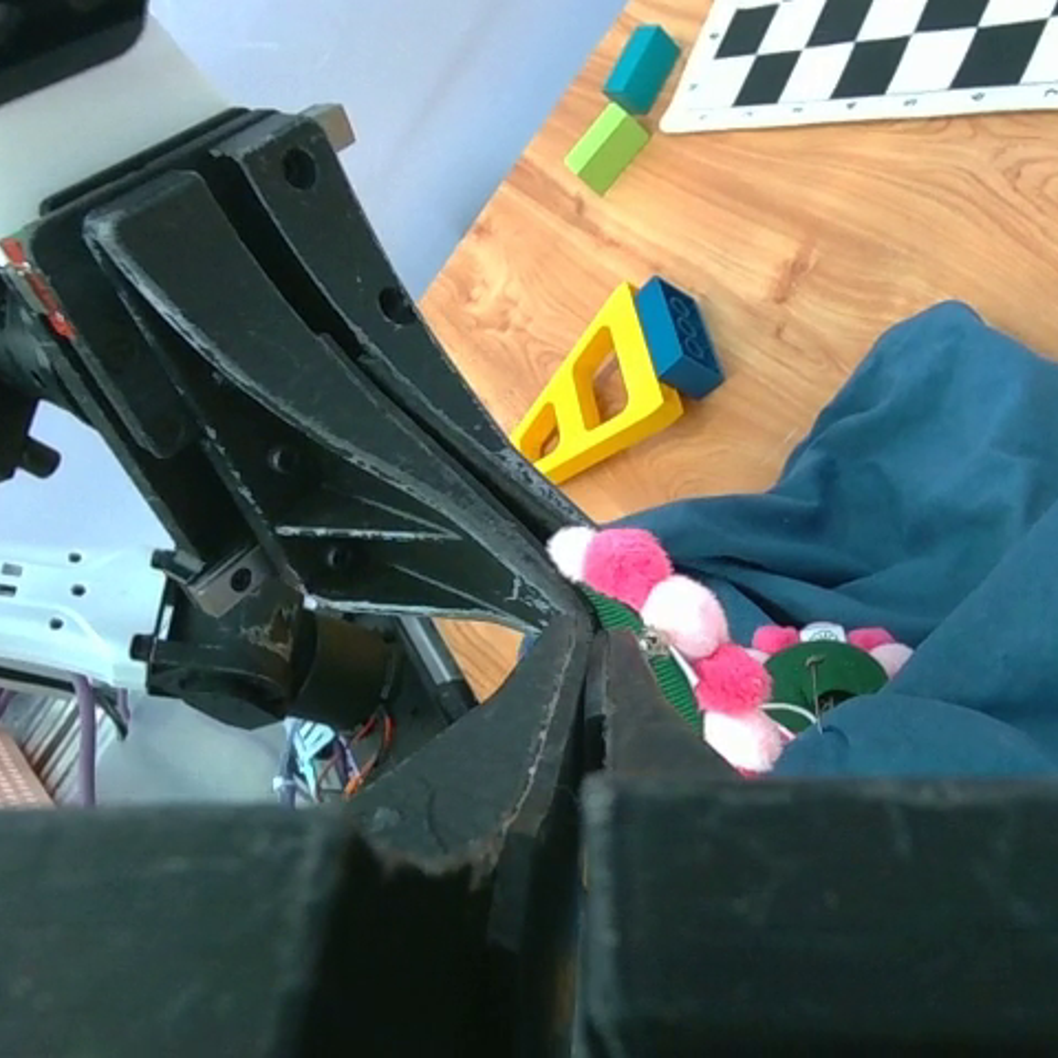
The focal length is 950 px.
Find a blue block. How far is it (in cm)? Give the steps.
Location: (677, 336)
Edge pixels: (655, 278), (699, 398)
Apparent span = √((699 − 655)² + (398 − 278)²) = 128 px
Actual span ≈ 6.9 cm
Distance = focal length × actual span ÷ apparent span = 950 × 6.9 ÷ 128 = 51.2 cm
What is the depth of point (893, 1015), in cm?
2.9
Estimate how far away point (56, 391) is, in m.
0.235
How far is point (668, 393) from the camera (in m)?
0.481
